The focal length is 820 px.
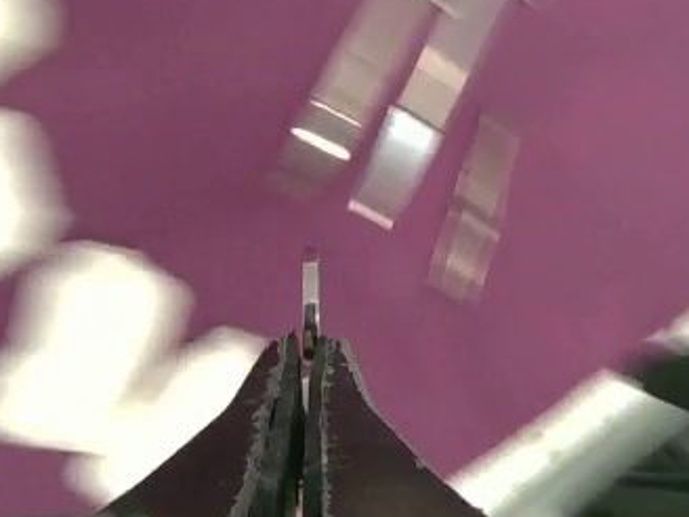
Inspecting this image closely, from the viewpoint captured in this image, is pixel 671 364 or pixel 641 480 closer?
pixel 641 480

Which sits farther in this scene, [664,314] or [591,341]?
[664,314]

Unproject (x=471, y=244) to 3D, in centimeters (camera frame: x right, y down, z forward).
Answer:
(6.5, -0.7, 41.9)

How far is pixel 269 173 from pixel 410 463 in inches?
9.57

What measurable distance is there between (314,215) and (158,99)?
0.089 m

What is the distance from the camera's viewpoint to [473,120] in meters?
0.395

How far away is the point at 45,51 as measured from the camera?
253mm

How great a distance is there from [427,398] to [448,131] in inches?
5.52

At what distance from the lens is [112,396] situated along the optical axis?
30.2 centimetres

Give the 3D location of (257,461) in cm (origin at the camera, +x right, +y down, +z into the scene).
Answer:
(-0.9, 2.2, 9.1)

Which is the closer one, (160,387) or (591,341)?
(160,387)

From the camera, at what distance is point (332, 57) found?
1.075 feet

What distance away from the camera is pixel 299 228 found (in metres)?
0.342

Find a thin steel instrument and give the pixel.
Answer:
[307,286]

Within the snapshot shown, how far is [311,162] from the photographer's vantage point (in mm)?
336

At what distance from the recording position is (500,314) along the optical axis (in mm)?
453

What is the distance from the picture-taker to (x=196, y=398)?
1.079 ft

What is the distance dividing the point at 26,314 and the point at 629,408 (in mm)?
455
